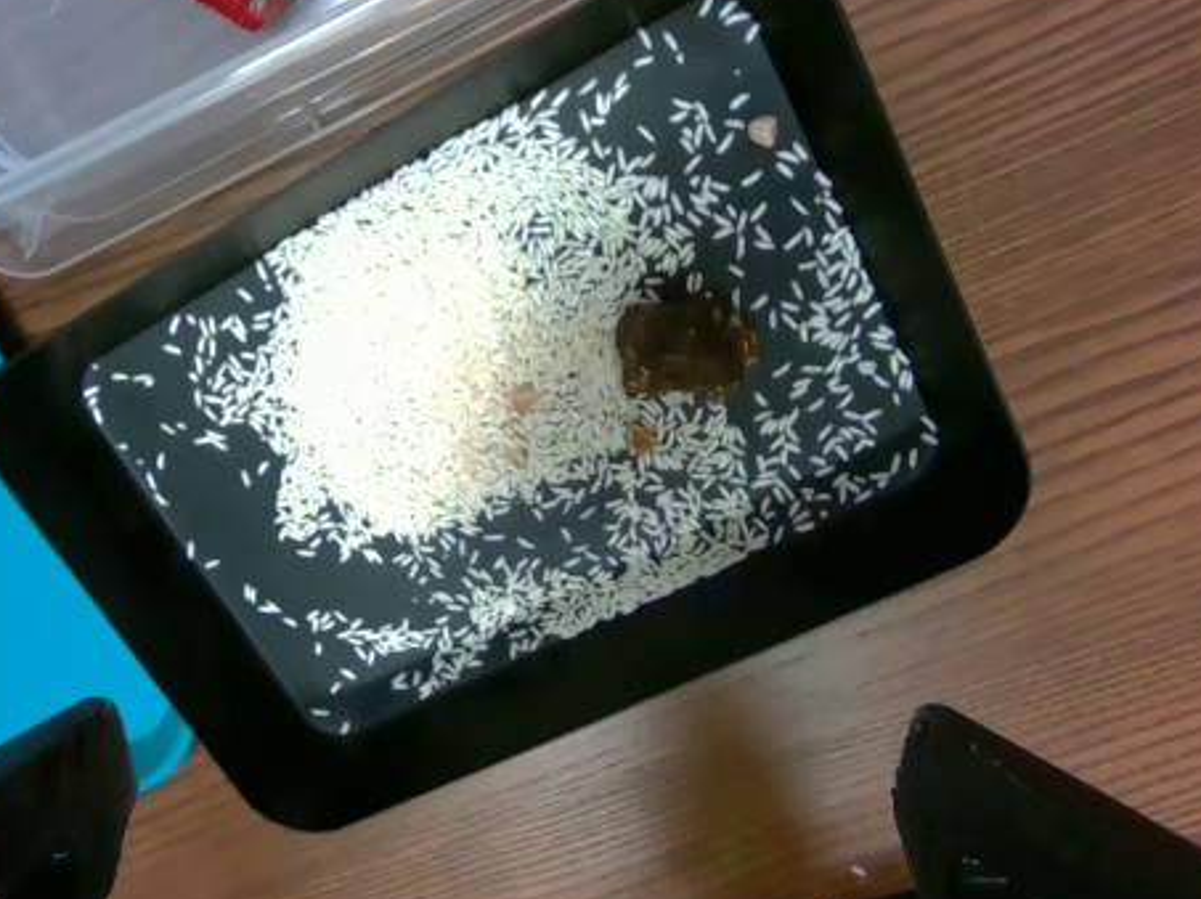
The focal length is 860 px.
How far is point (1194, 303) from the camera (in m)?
0.262
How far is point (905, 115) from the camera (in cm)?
25.2
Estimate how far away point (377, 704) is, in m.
0.324
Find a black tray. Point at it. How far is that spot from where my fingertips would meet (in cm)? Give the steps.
Where the fingertips would meet: pixel (508, 750), depth ≈ 9.5 cm
Black tray: pixel (314, 778), depth ≈ 31.6 cm
Ahead = object depth − fingertip depth = 31.6 − 9.5 = 22.1 cm
Right of the fingertips ≈ -7.2 cm
Down from the fingertips ≈ 9.2 cm
Straight-line distance = √(ahead² + right² + down²) = √(22.1² + (-7.2)² + 9.2²) = 25.0 cm
